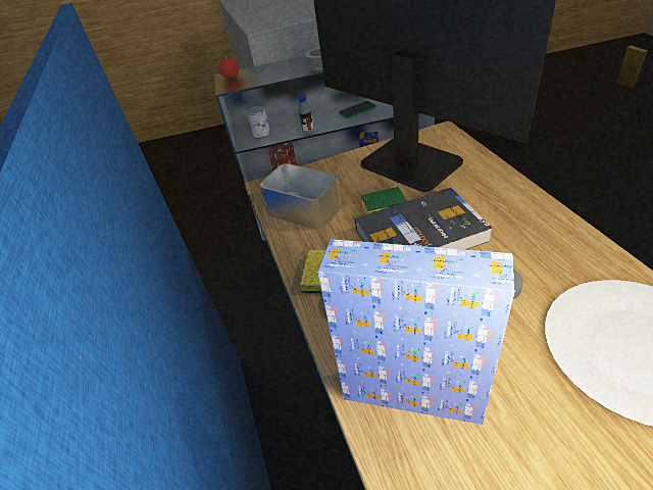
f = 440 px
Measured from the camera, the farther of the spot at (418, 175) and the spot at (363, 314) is the spot at (418, 175).
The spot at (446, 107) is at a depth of 94.7 cm.
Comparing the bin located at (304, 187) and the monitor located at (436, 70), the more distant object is the bin.
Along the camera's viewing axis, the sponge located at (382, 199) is 97.1 cm out.
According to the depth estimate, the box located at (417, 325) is 50.2 cm from the camera.
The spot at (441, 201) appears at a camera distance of 94.1 cm.
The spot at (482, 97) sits 87.4 cm from the camera.
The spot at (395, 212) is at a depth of 93.3 cm.
